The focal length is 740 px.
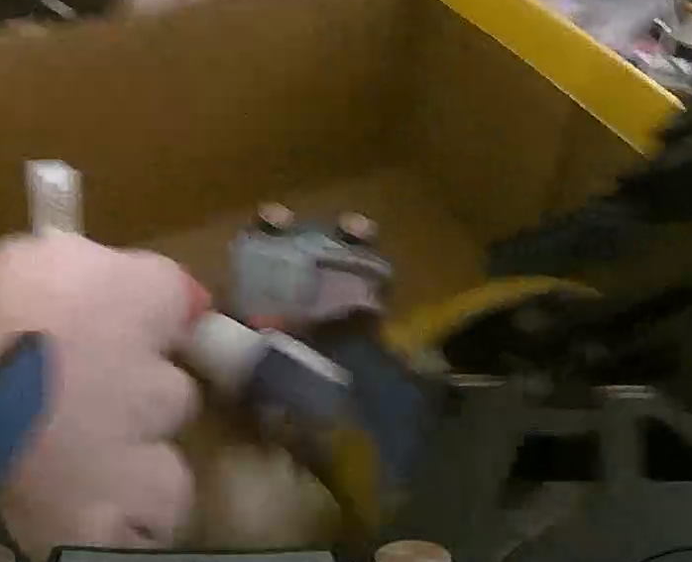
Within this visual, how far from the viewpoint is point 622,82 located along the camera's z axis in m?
0.23

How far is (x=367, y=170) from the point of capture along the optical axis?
35.0 cm

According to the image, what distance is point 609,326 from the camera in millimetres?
145

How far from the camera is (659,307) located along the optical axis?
13.7 centimetres

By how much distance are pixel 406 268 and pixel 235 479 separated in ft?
0.40

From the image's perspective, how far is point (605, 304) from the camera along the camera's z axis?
0.486ft

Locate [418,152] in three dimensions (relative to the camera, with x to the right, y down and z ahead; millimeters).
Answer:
(35, -60, 350)

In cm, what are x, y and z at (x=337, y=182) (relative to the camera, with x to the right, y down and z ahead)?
(-0.4, -4.6, 34.5)

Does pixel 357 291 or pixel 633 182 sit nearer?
pixel 633 182

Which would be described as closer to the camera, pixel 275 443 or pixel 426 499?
pixel 426 499

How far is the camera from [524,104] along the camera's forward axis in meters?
0.27

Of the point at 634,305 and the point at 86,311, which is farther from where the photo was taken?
the point at 86,311

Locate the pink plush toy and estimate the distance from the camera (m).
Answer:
(73, 322), 0.186 m

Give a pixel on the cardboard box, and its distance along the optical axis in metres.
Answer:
(548,37), 0.249 metres

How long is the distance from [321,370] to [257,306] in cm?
4.0

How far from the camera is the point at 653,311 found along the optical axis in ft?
0.45

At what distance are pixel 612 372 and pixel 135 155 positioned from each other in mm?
201

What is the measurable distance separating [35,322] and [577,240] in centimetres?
14.3

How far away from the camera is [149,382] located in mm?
199
